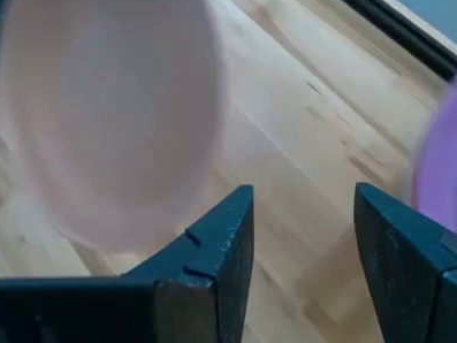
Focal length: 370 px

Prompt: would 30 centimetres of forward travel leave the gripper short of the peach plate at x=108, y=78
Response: No.

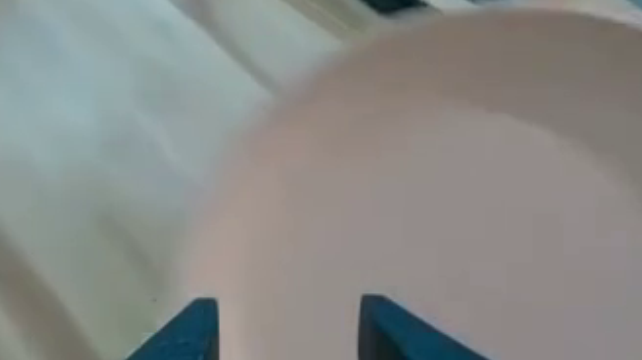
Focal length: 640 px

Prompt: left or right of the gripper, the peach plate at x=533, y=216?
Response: right

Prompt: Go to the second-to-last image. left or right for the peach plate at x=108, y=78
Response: left

